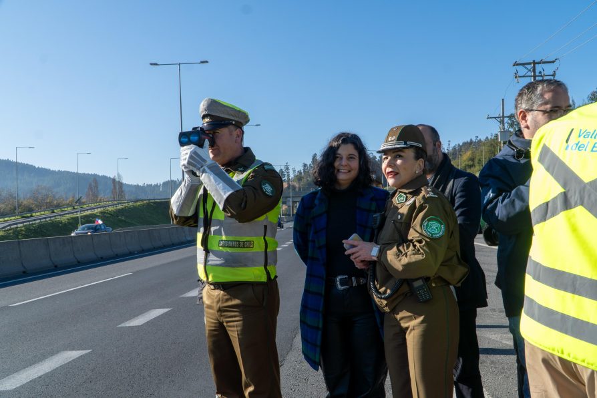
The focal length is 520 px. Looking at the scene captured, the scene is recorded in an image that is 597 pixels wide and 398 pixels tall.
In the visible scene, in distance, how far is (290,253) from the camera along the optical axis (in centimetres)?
1933

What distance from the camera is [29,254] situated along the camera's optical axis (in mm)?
15047

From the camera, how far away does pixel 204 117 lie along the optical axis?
333 cm

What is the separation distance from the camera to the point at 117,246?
20531mm

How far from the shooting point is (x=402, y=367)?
2.78 m

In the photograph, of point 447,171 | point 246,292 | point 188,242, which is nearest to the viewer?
point 246,292

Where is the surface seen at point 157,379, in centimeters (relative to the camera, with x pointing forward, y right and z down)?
(480, -129, 165)

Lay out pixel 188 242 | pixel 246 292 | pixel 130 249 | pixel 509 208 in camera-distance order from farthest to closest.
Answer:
pixel 188 242 > pixel 130 249 > pixel 246 292 > pixel 509 208

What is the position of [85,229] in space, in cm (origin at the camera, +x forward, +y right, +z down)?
(3988, -1617, 231)

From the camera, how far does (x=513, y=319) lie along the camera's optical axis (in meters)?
2.89

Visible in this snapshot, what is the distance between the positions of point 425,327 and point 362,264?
50 cm

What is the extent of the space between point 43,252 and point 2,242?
1.81 metres

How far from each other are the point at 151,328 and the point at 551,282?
623cm

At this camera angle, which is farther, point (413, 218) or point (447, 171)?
point (447, 171)

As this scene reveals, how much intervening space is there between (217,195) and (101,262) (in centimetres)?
1615

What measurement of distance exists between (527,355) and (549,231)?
1.50 feet

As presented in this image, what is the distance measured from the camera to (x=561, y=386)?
1617mm

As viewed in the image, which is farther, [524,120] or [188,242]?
[188,242]

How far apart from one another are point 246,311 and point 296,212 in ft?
2.56

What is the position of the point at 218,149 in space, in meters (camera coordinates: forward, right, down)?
(3.36, -0.51, -0.31)

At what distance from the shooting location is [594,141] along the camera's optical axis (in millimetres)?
1479

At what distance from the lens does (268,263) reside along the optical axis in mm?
3170

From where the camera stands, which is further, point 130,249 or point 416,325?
point 130,249
